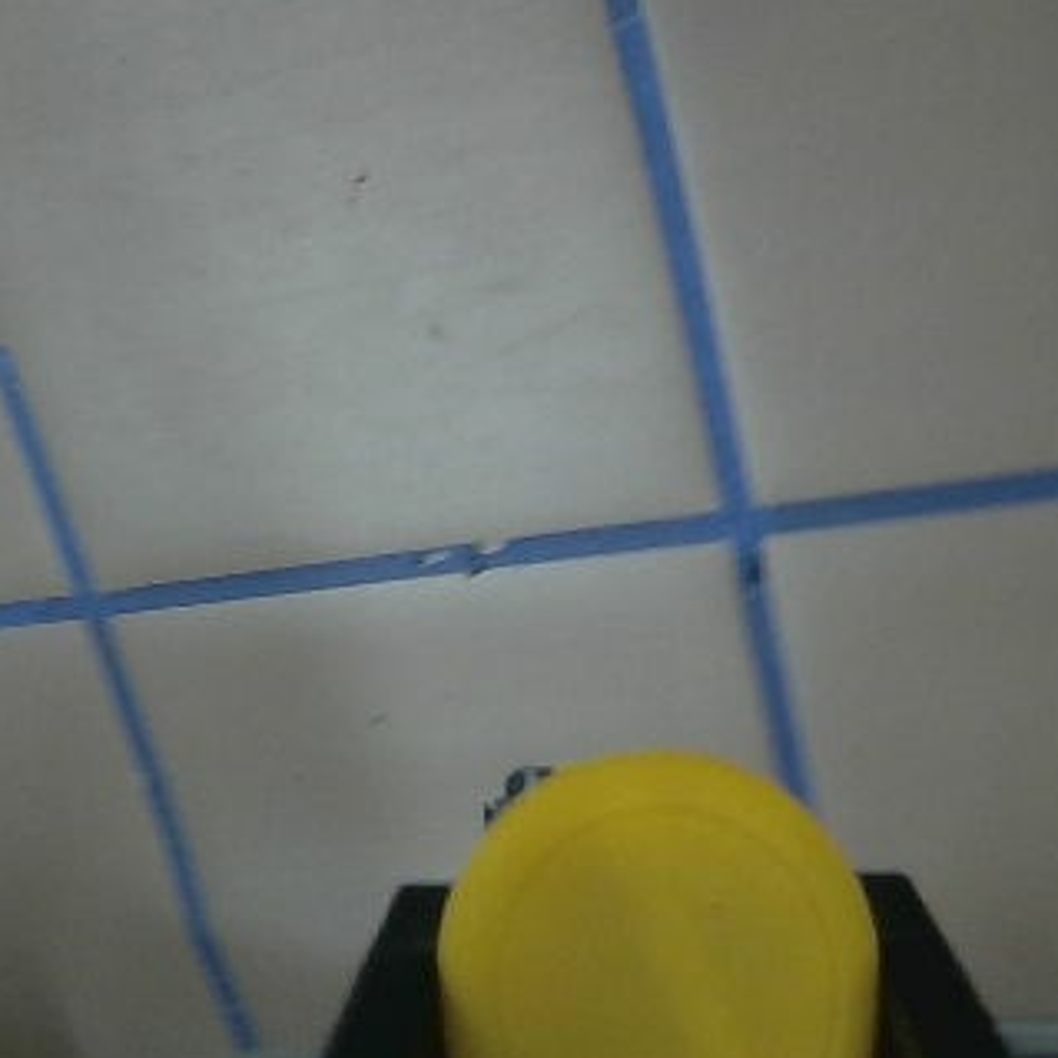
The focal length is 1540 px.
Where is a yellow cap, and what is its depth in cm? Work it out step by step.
Position in the image: (661, 943)
Opposite edges: (442, 981), (877, 981)
Apparent size = 877 - 442 = 435 px
Physical size ≈ 3.9 cm
Depth = focal length * physical size / apparent size = 1540 * 3.9 / 435 = 13.8 cm
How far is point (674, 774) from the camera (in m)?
0.15
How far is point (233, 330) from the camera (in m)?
0.46
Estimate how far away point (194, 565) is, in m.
0.47
